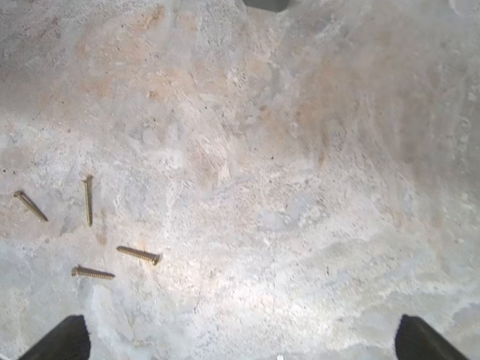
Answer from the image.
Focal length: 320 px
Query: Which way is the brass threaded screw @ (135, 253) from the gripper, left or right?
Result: Left, no doubt.
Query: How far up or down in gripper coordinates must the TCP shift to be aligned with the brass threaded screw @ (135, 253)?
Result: The gripper should go 100 millimeters down.
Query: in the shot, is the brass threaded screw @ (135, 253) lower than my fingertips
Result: No.
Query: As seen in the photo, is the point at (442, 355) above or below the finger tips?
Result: In the photo, the point at (442, 355) is below the finger tips.
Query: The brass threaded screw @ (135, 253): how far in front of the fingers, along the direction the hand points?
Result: About 141 millimeters, forward only.
